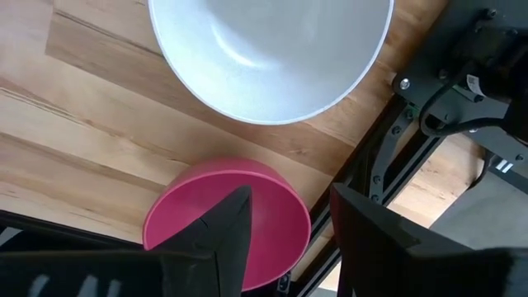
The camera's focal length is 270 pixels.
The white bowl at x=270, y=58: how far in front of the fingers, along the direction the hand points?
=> 16.4 centimeters.
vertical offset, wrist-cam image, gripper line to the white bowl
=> Up: 4.7 centimeters.
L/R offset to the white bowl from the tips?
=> Left: 0.9 centimeters.
